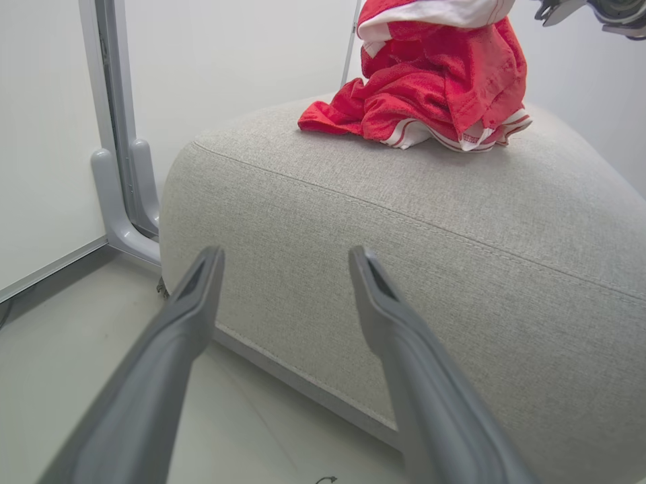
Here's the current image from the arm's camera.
| farther object (pixel (127, 109) | the grey seat near (405, 234)) | pixel (127, 109) |
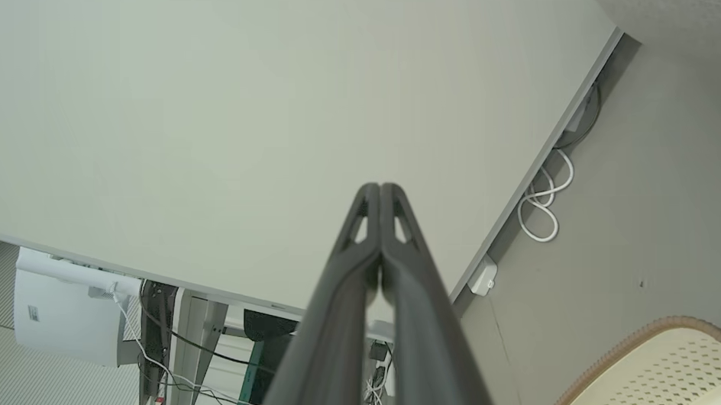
| farther object (the basket near (693, 392) | pixel (501, 317)) | pixel (501, 317) |
